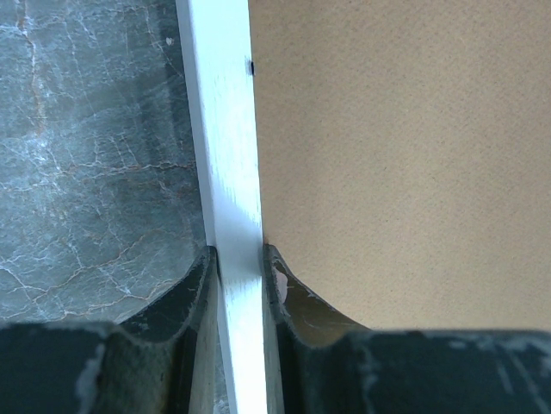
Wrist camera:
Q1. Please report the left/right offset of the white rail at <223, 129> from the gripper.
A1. Left by 0.005 metres

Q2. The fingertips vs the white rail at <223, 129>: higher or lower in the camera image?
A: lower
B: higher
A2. A: lower

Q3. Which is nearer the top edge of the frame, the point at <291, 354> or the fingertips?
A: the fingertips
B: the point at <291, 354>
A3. A: the fingertips

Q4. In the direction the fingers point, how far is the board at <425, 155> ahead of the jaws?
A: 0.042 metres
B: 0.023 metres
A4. A: 0.042 metres

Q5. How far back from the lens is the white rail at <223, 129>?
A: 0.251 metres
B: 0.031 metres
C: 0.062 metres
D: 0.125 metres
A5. D: 0.125 metres

